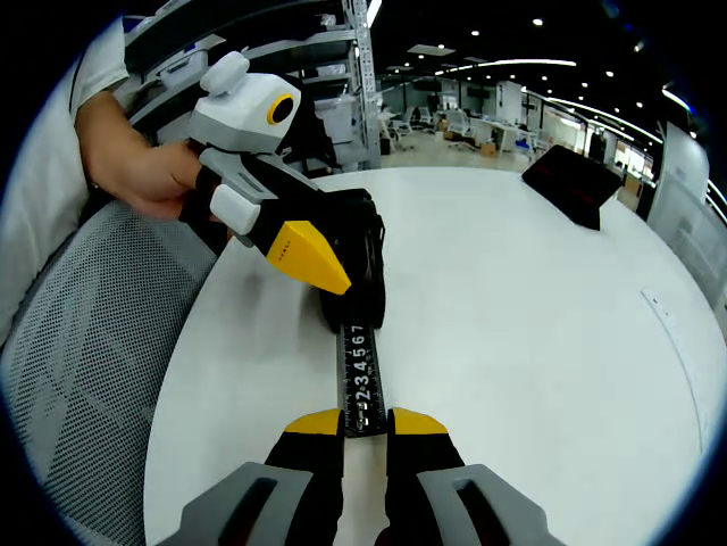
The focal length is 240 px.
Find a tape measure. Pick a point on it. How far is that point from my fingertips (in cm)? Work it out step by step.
Where the fingertips would meet: at (374, 398), depth ≈ 12.5 cm
Tape measure: at (365, 410), depth ≈ 11.3 cm
Forward = object depth - fingertip depth = 11.3 - 12.5 = -1.2 cm
Right of the fingertips ≈ -0.5 cm
Down from the fingertips ≈ 0.1 cm
Total distance = √(forward² + right² + down²) = √((-1.2)² + (-0.5)² + 0.1²) = 1.3 cm
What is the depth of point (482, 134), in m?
3.323
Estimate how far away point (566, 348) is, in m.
0.142
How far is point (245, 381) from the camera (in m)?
0.150
